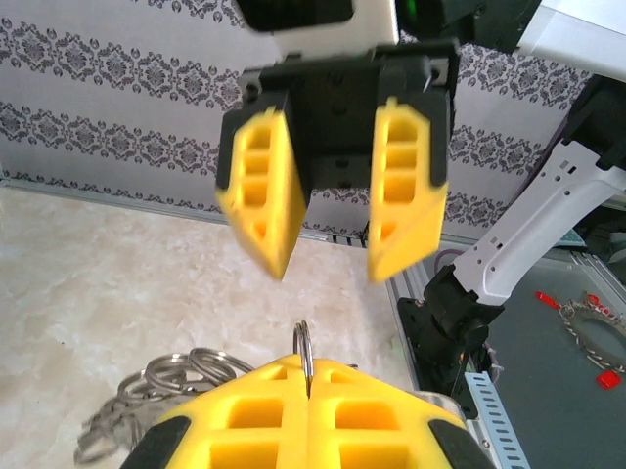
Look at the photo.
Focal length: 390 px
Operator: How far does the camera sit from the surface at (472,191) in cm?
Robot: 76.9 centimetres
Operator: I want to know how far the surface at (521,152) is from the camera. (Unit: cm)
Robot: 72.0 centimetres
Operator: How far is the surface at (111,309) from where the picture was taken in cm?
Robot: 50.1 centimetres
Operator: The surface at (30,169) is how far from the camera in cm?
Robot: 71.1 centimetres
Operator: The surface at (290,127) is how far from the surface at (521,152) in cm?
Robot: 70.2 centimetres
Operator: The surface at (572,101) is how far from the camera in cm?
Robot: 66.1 centimetres
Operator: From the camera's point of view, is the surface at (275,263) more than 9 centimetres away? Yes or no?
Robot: yes
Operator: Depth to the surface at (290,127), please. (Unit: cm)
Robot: 16.4 centimetres
